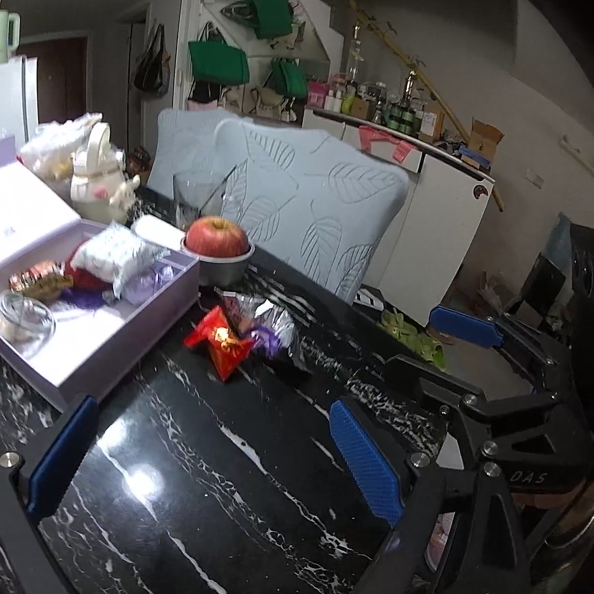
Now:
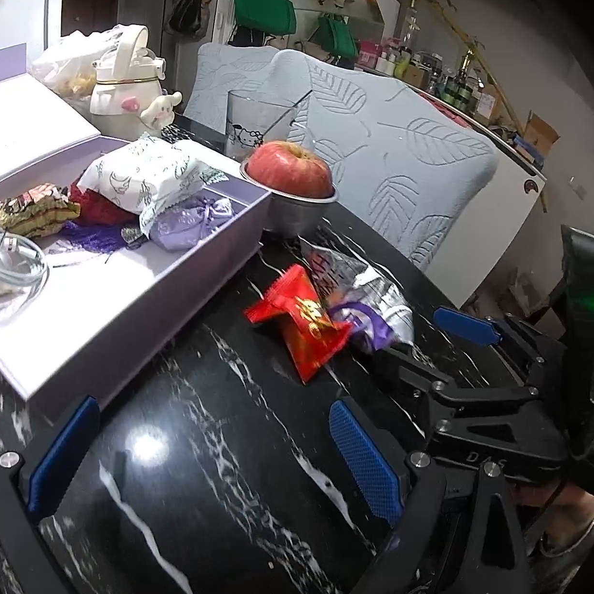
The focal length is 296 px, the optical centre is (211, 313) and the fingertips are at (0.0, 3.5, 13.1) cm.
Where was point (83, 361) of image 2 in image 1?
[78, 377]
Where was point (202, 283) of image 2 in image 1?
[156, 324]
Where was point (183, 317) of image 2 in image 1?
[145, 347]
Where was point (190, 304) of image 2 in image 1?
[149, 338]
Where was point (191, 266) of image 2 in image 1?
[144, 314]
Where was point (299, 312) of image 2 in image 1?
[214, 337]
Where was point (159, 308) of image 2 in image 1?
[128, 341]
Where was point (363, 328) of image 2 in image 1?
[263, 343]
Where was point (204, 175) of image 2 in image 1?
[153, 253]
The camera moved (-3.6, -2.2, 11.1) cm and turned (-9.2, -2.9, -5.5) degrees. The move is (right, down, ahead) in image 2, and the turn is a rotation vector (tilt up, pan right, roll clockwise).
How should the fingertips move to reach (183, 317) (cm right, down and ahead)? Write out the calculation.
In image 1: (145, 347)
Lens distortion: too large to triangulate
Depth by eye ≈ 19.4 cm
Right of the camera = (x − centre x) × depth ÷ focal length = (183 − 211) × 19.4 ÷ 296 = -1.8 cm
Down from the camera = (y − centre y) × depth ÷ focal length = (317 − 313) × 19.4 ÷ 296 = 0.3 cm
From the fingertips = (right, down, depth) − fingertips = (-1.8, 0.3, 19.4) − (0.0, 3.5, 13.1) = (-1.8, -3.2, 6.3) cm
Between the fingers? no
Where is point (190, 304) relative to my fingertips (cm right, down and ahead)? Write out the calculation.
In image 1: (149, 338)
Lens distortion: too large to triangulate
Depth by eye ≈ 19.4 cm
Right of the camera = (x − centre x) × depth ÷ focal length = (190 − 211) × 19.4 ÷ 296 = -1.4 cm
Down from the camera = (y − centre y) × depth ÷ focal length = (304 − 313) × 19.4 ÷ 296 = -0.6 cm
From the fingertips = (right, down, depth) − fingertips = (-1.4, -0.6, 19.4) − (0.0, 3.5, 13.1) = (-1.4, -4.1, 6.3) cm
Between the fingers? no
